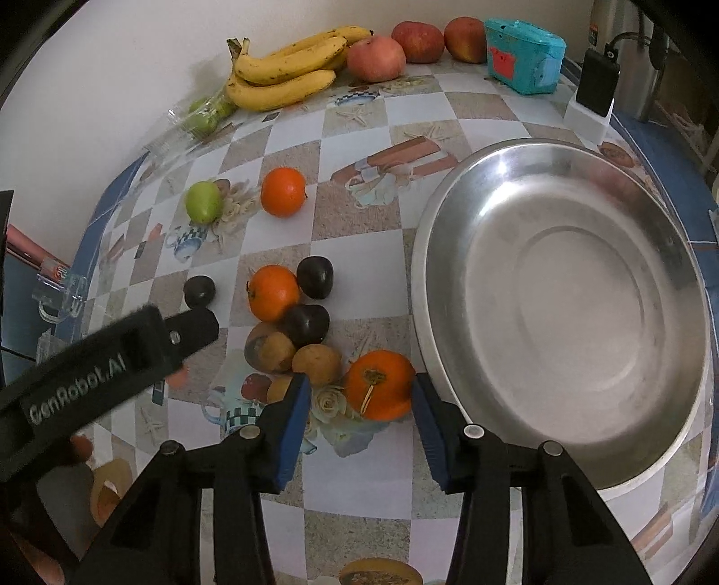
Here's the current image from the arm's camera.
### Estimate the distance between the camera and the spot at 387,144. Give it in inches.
8.3 inches.

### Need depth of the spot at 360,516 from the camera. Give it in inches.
5.1 inches.

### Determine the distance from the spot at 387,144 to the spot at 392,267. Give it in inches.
4.9 inches.

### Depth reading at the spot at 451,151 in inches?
7.5 inches.

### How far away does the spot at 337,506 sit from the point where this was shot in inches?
5.3 inches.

